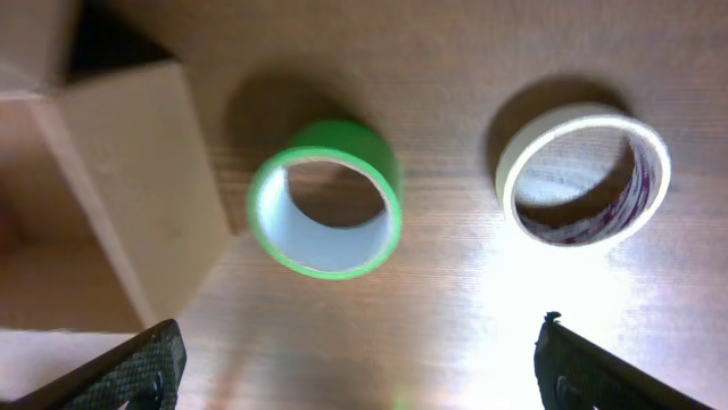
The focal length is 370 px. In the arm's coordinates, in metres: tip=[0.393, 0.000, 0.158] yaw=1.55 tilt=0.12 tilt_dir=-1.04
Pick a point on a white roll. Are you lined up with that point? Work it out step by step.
White roll: pixel (612, 226)
Where the gripper would land: (384, 158)
Gap right in the image ≈ 0.146 m
Gap up in the image ≈ -0.045 m
Image right, in the arm's axes = (cos(yaw), sin(yaw)) = (cos(1.55), sin(1.55)) = (0.021, 1.000)
Image up, in the arm's axes = (-sin(yaw), cos(yaw)) = (-1.000, 0.021)
Move = gap right * image right + gap up * image up = 0.146 * (0.021, 1.000) + (-0.045) * (-1.000, 0.021) = (0.048, 0.145) m
New position = tip + move = (0.393, 0.000) + (0.048, 0.145) = (0.441, 0.145) m
Distance to move = sqrt(0.048^2 + 0.145^2) = 0.153 m
Lined up (within 0.02 m)? 0.153 >= 0.02, so no
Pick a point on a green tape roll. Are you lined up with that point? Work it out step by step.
Green tape roll: pixel (327, 252)
Where the gripper would land: (384, 158)
Gap right in the image ≈ -0.037 m
Gap up in the image ≈ -0.070 m
Image right, in the arm's axes = (cos(yaw), sin(yaw)) = (cos(1.55), sin(1.55)) = (0.021, 1.000)
Image up, in the arm's axes = (-sin(yaw), cos(yaw)) = (-1.000, 0.021)
Move = gap right * image right + gap up * image up = -0.037 * (0.021, 1.000) + (-0.070) * (-1.000, 0.021) = (0.069, -0.038) m
New position = tip + move = (0.393, 0.000) + (0.069, -0.038) = (0.462, -0.038) m
Distance to move = sqrt(0.069^2 + (-0.038)^2) = 0.079 m
Lined up (within 0.02 m)? 0.079 >= 0.02, so no
